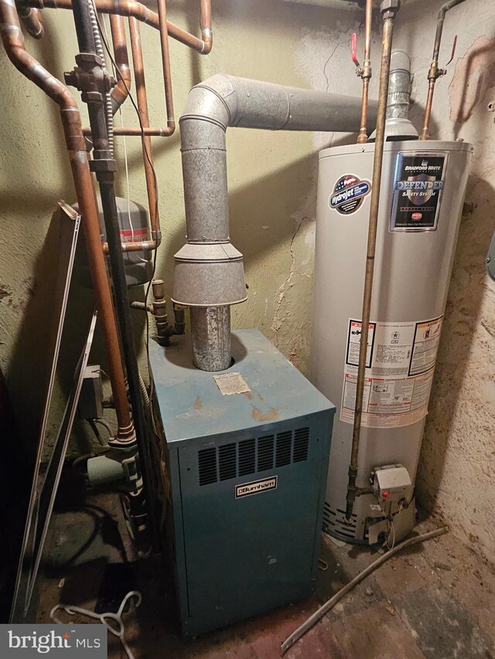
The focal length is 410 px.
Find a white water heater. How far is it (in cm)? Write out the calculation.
Location: (391, 316)
Edges: (363, 541), (397, 143)
Apparent size = sqrt((397 - 363)^2 + (541 - 143)^2) = 399 px
Real size: about 122.9 cm
Depth = focal length * real size / apparent size = 410 * 122.9 / 399 = 126.3 cm
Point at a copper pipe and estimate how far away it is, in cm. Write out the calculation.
Location: (145, 124)
Edges: (134, 19), (155, 246)
Apparent size = sqrt((155 - 134)^2 + (246 - 19)^2) = 228 px
Real size: about 73.1 cm
Depth = focal length * real size / apparent size = 410 * 73.1 / 228 = 131.5 cm
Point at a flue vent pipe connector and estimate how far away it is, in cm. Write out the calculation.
Location: (209, 182)
Edges: (196, 361), (270, 83)
Apparent size = sqrt((270 - 196)^2 + (361 - 83)^2) = 288 px
Real size: about 80.2 cm
Depth = focal length * real size / apparent size = 410 * 80.2 / 288 = 114.2 cm
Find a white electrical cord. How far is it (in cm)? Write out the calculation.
Location: (104, 618)
Edges: (50, 611), (121, 620)
Apparent size = sqrt((121 - 50)^2 + (620 - 611)^2) = 72 px
Real size: about 21.3 cm
Depth = focal length * real size / apparent size = 410 * 21.3 / 72 = 121.3 cm
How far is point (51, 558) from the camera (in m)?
1.404
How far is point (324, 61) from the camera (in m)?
1.503
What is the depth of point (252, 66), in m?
1.444
